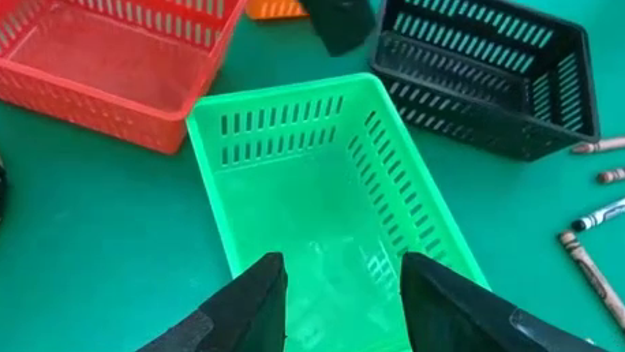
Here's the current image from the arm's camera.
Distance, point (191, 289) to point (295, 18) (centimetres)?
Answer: 22.6 centimetres
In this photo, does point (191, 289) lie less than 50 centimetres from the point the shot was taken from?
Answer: yep
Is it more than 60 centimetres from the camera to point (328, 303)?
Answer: nope
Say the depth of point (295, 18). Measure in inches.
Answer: 13.9 inches
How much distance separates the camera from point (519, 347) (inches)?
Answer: 2.4 inches
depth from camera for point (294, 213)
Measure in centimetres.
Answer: 26.7 centimetres
